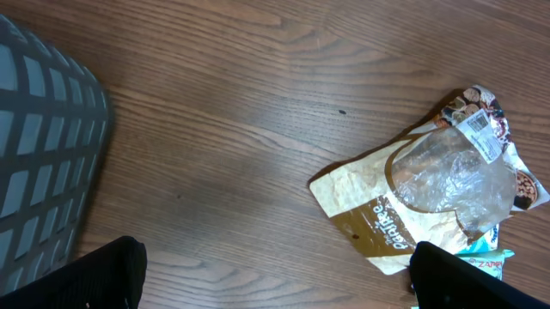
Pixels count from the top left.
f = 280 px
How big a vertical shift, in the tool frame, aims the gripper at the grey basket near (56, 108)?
Up 0.8 in
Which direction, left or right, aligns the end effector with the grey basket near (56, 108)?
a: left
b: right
a: left
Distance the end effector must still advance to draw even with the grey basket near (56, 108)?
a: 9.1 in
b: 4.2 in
b: 4.2 in
